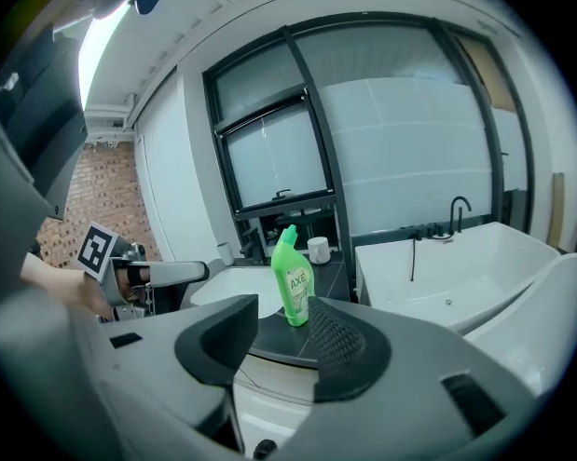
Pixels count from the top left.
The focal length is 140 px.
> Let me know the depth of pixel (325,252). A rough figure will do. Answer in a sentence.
Seen from the camera, pixel (325,252) lies at a depth of 55 cm.
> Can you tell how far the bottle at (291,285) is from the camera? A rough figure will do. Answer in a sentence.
From where the picture was taken, the bottle at (291,285) is about 27 cm away.
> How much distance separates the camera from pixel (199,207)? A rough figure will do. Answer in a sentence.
The range from the camera to pixel (199,207) is 99 cm.
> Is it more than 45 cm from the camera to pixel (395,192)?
yes
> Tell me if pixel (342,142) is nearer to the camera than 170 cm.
yes
